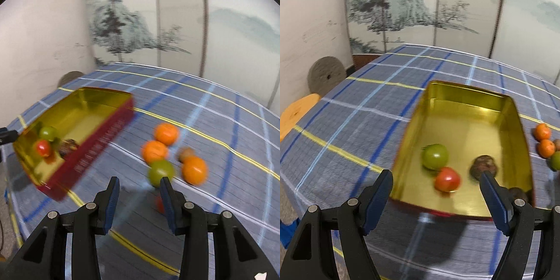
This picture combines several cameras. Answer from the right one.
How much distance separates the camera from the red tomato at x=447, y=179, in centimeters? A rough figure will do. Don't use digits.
seventeen centimetres
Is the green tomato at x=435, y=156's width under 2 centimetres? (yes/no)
no
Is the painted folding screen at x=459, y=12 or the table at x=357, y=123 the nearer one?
the table
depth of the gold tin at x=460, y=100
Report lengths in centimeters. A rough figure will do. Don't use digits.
thirty-one centimetres
